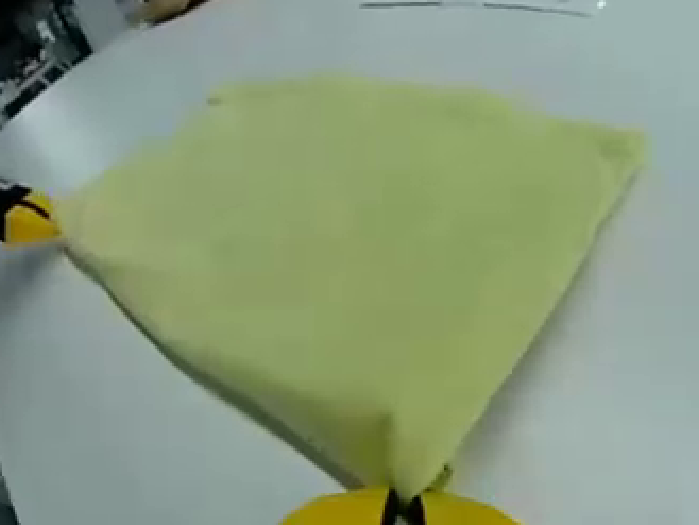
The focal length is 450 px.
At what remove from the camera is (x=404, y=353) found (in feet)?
0.455

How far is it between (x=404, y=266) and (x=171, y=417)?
109 millimetres

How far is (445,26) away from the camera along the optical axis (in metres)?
0.379

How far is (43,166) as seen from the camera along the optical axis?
0.513 meters

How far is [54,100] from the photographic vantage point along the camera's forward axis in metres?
0.969

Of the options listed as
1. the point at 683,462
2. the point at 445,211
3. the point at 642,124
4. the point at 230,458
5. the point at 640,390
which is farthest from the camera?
the point at 642,124

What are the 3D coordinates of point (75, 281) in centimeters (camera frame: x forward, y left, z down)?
(26.0, 18.3, 1.1)

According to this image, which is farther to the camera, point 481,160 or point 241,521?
point 481,160

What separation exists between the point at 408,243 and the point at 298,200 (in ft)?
0.228

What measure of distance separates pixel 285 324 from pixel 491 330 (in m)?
0.075

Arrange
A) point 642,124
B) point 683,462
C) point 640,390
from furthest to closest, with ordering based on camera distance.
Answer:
1. point 642,124
2. point 640,390
3. point 683,462

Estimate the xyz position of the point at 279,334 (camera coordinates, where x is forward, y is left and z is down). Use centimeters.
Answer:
(16.4, 2.6, 2.7)

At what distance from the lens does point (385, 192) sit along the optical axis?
19.6cm

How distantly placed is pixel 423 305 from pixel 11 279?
14.36 inches

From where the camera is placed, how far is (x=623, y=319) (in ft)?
0.442

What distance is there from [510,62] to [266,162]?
191 millimetres

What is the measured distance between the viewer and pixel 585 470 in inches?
4.24

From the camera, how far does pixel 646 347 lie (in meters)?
0.125

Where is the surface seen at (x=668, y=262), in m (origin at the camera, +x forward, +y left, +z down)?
(0.143, -0.123, -0.001)

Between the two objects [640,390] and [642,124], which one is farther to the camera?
[642,124]

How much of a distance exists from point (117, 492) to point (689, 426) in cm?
20.6

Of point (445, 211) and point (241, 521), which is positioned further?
point (445, 211)

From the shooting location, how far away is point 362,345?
0.147m
